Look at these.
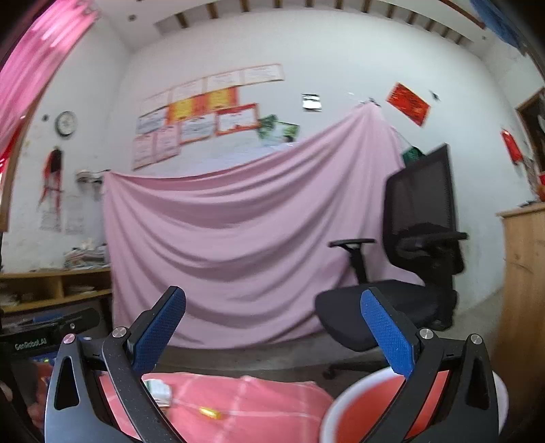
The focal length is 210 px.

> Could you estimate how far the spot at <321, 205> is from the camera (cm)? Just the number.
103.2
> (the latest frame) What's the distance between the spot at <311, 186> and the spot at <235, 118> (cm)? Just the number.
65.5
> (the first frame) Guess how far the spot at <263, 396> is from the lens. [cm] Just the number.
25.9
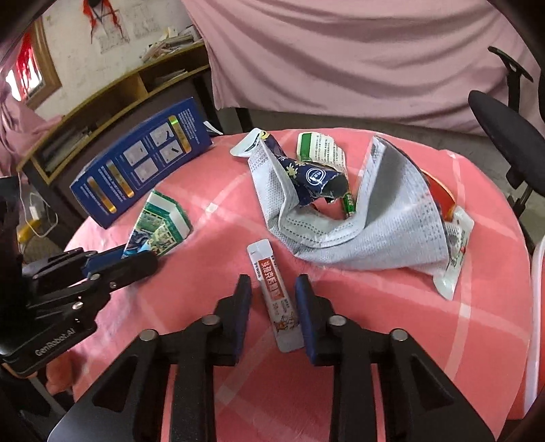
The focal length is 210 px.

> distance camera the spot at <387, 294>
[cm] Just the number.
10.4
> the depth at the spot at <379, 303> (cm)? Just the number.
10.2
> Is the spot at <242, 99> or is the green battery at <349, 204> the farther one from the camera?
spot at <242, 99>
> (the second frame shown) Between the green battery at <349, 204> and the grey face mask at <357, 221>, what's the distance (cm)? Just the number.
5.5
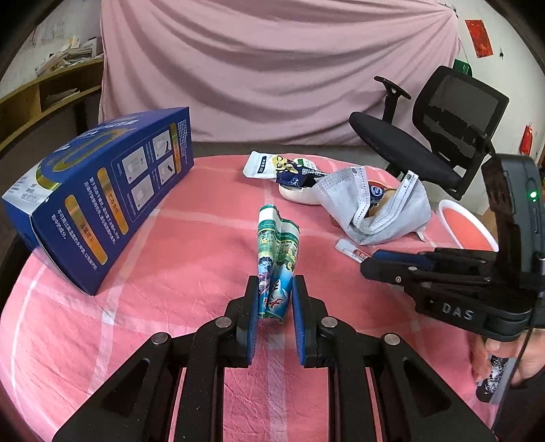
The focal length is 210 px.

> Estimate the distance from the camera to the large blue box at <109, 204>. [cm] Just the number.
10.6
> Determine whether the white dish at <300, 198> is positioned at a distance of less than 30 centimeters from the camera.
Yes.
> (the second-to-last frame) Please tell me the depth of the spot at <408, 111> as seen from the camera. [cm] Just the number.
62.2
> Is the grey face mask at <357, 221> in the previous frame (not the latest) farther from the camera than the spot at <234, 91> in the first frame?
No.
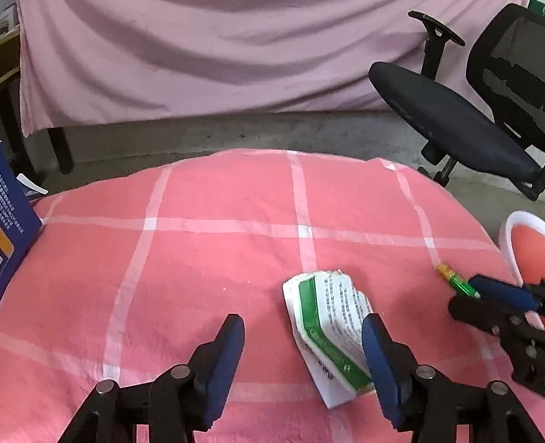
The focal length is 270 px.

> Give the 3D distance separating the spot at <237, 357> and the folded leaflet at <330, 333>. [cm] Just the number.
4.3
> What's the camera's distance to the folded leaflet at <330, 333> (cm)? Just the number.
10.9
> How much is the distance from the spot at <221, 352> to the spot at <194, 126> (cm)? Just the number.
104.0
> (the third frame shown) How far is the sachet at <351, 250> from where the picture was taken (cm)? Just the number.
18.0
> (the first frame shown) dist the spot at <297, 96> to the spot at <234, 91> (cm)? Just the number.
43.3
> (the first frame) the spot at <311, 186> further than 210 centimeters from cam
No.
